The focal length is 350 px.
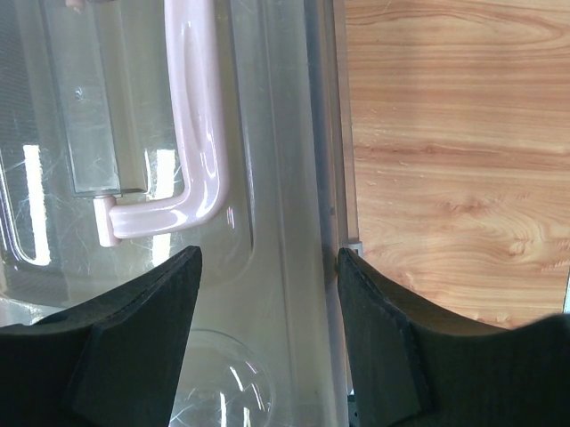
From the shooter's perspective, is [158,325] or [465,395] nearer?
[465,395]

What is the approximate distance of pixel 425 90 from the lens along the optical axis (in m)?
0.328

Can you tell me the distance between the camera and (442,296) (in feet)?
1.169

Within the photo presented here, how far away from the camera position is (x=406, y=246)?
35.2 cm

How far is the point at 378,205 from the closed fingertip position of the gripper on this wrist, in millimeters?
225

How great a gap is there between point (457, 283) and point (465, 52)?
22.5cm

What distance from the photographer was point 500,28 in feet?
1.034

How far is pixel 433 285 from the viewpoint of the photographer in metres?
0.355

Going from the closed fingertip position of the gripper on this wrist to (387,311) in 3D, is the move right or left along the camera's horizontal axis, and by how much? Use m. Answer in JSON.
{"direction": "right", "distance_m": 0.031}

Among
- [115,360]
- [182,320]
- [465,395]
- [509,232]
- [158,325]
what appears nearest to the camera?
[465,395]

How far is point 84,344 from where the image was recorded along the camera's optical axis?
0.062 metres

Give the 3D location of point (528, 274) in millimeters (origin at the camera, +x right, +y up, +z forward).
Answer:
(249, -64, 346)

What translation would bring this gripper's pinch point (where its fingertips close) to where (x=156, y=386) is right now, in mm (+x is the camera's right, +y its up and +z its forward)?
(-29, -30, -52)

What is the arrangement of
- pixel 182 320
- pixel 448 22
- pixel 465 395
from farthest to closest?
1. pixel 448 22
2. pixel 182 320
3. pixel 465 395

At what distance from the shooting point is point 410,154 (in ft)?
1.109

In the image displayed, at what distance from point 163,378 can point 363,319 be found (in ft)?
0.203

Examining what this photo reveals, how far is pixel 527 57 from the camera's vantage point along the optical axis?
1.040ft

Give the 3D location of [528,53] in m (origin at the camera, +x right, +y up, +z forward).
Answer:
(0.227, 0.146, 0.317)

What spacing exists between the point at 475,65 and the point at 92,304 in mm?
365

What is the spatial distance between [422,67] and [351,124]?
85 millimetres

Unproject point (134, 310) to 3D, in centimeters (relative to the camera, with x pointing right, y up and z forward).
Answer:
(-3.5, -2.4, 8.2)

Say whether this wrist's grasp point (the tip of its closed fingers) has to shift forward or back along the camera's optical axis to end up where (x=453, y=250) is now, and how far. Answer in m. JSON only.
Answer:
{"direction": "forward", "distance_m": 0.200}

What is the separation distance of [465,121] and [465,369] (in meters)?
0.334

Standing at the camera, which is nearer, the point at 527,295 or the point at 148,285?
the point at 148,285

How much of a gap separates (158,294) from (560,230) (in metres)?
0.392

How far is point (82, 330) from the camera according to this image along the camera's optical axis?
6.2 centimetres
